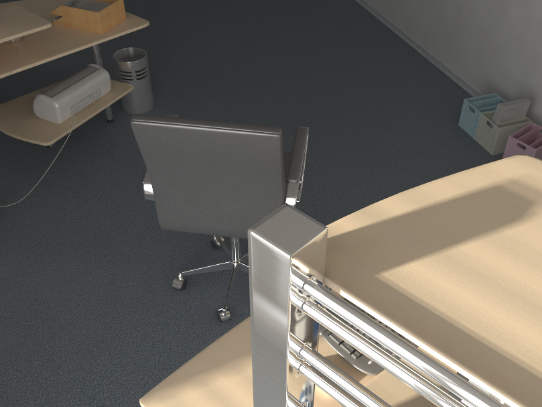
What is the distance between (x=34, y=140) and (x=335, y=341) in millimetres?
2251

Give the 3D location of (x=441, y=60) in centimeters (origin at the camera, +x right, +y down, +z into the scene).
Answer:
(130, -109, 448)

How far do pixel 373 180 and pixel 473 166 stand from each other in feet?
2.09

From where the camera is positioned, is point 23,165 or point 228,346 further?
point 23,165

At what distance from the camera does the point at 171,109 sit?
3992mm

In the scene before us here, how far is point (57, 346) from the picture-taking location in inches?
99.1

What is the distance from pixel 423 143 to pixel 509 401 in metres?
3.17

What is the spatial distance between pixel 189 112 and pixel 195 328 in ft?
5.90

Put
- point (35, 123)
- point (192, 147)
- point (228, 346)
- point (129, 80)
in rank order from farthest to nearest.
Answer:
1. point (129, 80)
2. point (35, 123)
3. point (192, 147)
4. point (228, 346)

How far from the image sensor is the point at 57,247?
2972 mm

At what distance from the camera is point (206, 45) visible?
4.75 m

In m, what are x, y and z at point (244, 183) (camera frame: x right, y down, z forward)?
(-0.09, -0.07, 2.10)

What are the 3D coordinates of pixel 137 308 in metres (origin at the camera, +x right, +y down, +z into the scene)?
(-0.59, 0.46, 2.67)

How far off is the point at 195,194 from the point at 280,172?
1.16 ft

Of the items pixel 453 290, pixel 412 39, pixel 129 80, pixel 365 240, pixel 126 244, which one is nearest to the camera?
pixel 453 290

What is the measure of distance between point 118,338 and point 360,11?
3900 mm

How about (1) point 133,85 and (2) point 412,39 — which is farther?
(2) point 412,39

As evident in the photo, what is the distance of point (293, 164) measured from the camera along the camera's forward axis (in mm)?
2246

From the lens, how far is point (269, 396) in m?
0.93

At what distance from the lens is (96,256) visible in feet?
9.60

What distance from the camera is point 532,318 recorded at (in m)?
0.74

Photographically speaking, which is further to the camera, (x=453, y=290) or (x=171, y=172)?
(x=171, y=172)

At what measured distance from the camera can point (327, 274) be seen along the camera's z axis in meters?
0.81
